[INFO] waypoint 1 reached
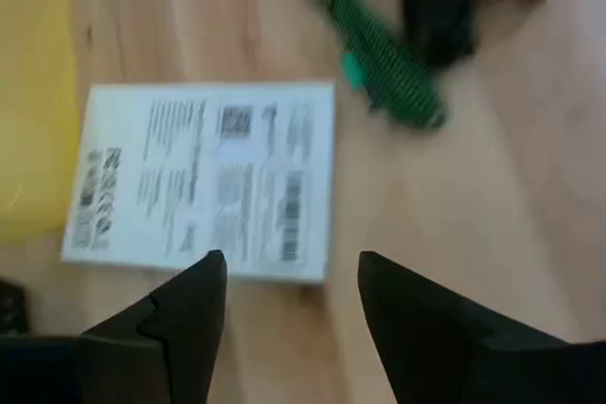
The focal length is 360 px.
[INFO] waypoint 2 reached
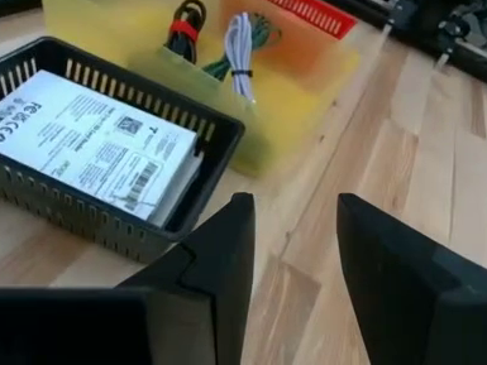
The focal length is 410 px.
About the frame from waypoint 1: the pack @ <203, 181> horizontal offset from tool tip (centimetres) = left by 3
